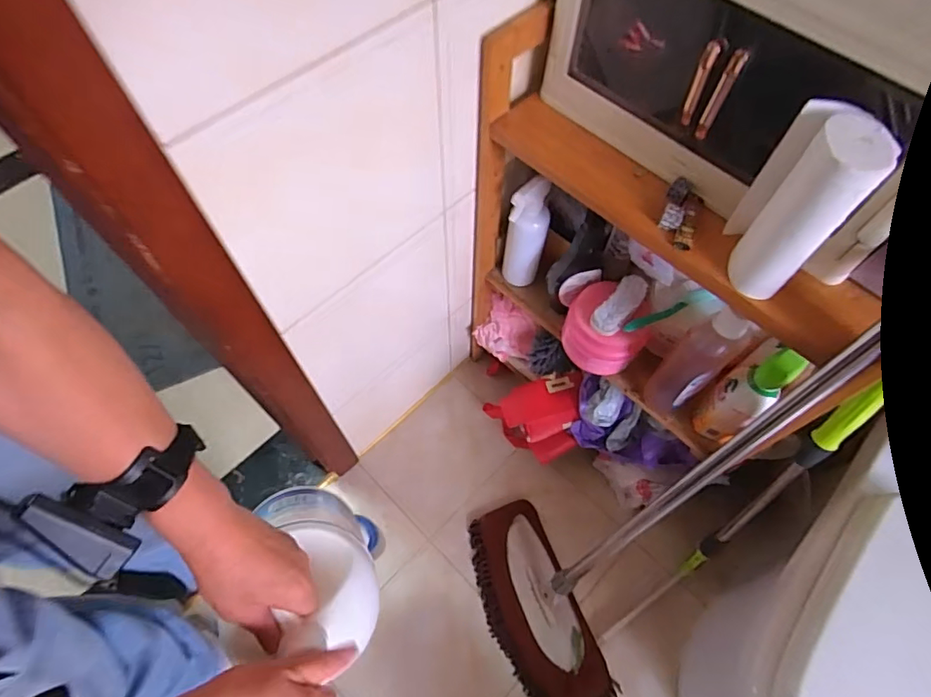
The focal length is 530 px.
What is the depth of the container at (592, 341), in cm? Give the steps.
Endpoints: (577, 293), (625, 368)
Actual size: about 14.4 cm
Apparent size = sqrt((625 - 577)^2 + (368 - 293)^2) = 89 px
Distance = focal length * actual size / apparent size = 530 * 14.4 / 89 = 85.8 cm
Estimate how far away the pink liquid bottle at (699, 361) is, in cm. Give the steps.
Endpoints: (649, 407), (740, 316)
Actual size: about 18.6 cm
Apparent size = sqrt((740 - 649)^2 + (407 - 316)^2) = 129 px
Distance = focal length * actual size / apparent size = 530 * 18.6 / 129 = 76.4 cm
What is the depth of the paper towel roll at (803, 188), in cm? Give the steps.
Endpoints: (876, 117), (728, 281)
Actual size: about 20.9 cm
Apparent size = sqrt((876 - 728)^2 + (281 - 117)^2) = 221 px
Distance = focal length * actual size / apparent size = 530 * 20.9 / 221 = 50.1 cm
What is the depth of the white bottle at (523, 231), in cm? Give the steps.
Endpoints: (536, 175), (521, 287)
Actual size: about 18.3 cm
Apparent size = sqrt((536 - 521)^2 + (287 - 175)^2) = 113 px
Distance = focal length * actual size / apparent size = 530 * 18.3 / 113 = 85.8 cm
